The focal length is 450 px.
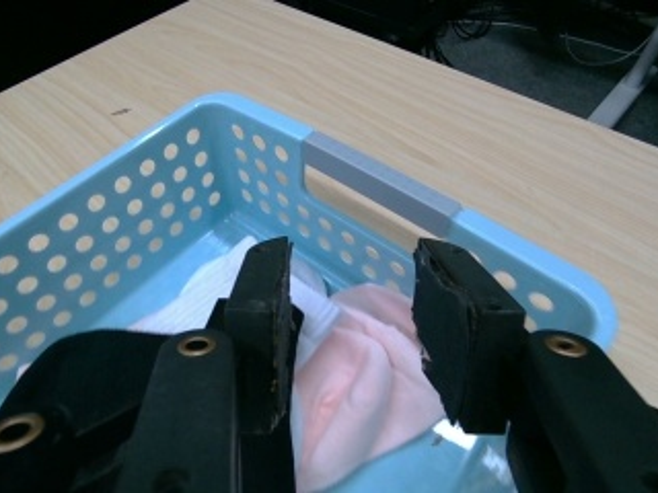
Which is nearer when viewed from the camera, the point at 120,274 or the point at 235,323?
the point at 235,323

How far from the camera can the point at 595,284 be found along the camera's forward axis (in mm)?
161

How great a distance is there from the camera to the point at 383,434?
0.202m

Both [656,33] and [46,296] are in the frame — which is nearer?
[46,296]

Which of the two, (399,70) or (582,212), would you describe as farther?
(399,70)

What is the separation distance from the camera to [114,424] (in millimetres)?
62

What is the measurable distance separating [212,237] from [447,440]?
0.569 ft

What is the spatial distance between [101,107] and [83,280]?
0.209 metres

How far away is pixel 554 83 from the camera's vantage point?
1454 millimetres

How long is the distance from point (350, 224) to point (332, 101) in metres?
0.180

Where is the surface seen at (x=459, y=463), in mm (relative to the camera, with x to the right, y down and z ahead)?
(58, 97, 201)

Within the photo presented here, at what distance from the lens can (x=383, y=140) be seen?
1.105 feet

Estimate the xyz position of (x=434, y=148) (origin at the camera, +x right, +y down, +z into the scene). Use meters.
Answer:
(0.078, -0.072, 0.331)

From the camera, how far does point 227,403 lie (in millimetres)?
56

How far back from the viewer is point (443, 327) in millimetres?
85

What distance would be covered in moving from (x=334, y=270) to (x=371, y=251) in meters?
0.038

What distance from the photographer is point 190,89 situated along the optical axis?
0.380 m
